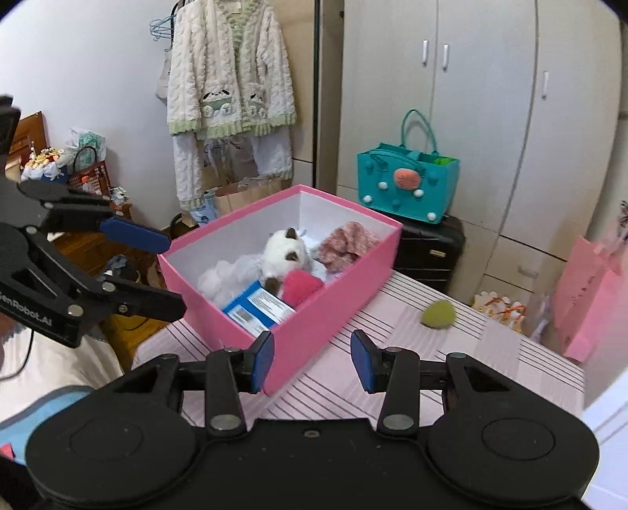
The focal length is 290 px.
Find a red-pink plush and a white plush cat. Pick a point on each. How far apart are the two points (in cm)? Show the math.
Red-pink plush: pixel (300, 286), depth ≈ 41.4 cm
White plush cat: pixel (281, 251), depth ≈ 43.8 cm
Gap in the image plane ≈ 6.0 cm
Depth gap = 43.8 - 41.4 = 2.4 cm
Straight-line distance = √(gap in the image plane² + depth gap²) = √(6.0² + 2.4²) = 6.5 cm
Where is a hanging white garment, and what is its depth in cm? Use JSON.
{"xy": [232, 79], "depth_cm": 92.4}
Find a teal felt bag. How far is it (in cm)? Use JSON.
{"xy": [406, 184], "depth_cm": 84.5}
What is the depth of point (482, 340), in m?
0.387
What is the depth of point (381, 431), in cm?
5.4
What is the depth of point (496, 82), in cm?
66.5
